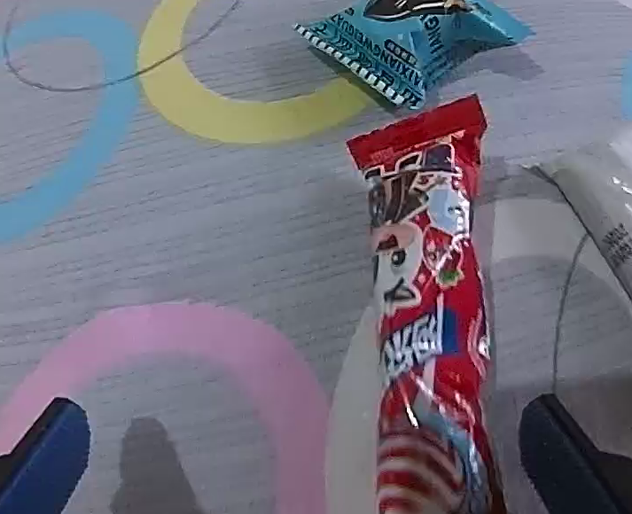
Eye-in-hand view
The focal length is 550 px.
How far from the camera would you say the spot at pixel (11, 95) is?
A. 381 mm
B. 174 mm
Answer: B
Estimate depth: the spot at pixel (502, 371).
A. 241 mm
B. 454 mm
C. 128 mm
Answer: C
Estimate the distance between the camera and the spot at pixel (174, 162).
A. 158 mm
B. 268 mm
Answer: A
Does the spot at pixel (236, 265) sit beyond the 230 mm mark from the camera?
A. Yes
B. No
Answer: B
